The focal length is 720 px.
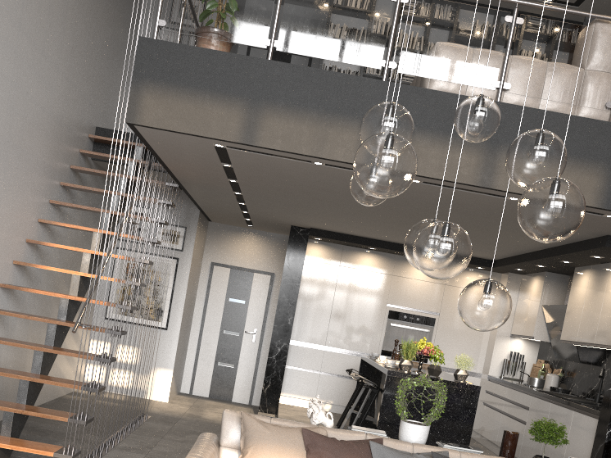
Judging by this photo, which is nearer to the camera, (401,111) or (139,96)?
(401,111)

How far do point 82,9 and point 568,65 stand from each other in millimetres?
4776

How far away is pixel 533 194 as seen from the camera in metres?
2.68

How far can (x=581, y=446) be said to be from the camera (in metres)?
6.33

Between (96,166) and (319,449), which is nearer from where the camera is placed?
(319,449)

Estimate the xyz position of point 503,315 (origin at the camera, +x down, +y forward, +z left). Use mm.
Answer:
(382, 3172, -872)

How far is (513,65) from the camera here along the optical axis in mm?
5464

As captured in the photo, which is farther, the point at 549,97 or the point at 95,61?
the point at 95,61

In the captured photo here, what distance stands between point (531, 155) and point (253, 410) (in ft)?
26.3

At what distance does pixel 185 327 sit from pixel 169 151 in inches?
182

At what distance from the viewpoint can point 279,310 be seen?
31.2 feet

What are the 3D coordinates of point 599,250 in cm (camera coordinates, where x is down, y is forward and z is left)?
(20, 653, -261)

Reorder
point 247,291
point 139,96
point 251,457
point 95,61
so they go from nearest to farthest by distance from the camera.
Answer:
point 251,457
point 139,96
point 95,61
point 247,291

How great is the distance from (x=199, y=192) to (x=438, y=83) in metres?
3.43

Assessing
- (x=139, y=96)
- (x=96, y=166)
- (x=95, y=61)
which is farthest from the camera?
(x=96, y=166)

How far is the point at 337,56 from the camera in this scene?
5.43 metres

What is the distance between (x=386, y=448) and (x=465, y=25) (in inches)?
120

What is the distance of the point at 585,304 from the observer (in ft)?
24.6

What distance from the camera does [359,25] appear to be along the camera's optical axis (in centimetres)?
546

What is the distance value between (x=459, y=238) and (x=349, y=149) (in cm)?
247

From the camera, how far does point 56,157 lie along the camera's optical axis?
7382 mm

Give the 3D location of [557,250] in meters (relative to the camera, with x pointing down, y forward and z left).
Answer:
(0.23, 7.37, -2.53)

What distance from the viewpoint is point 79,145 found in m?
8.08
